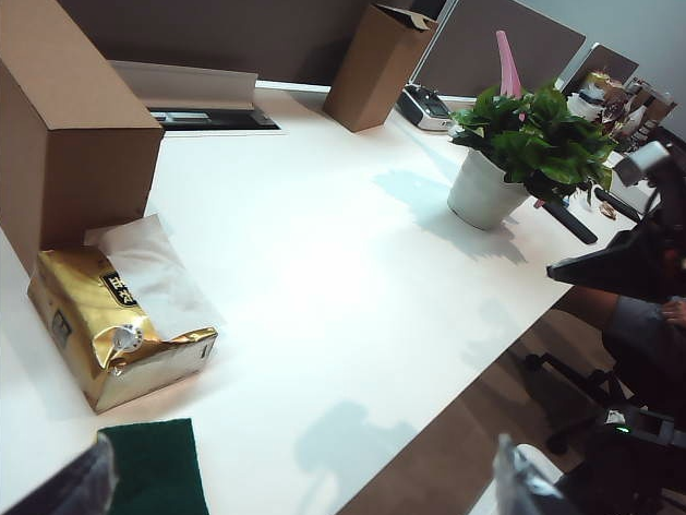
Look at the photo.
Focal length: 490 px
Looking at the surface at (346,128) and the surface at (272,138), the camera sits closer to the surface at (272,138).
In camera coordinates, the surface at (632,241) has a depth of 398 millimetres.
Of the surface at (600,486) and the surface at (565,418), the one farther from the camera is the surface at (565,418).
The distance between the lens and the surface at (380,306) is 672 millimetres.
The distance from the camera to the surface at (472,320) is 748 millimetres.
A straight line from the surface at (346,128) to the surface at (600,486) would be 840 millimetres long.
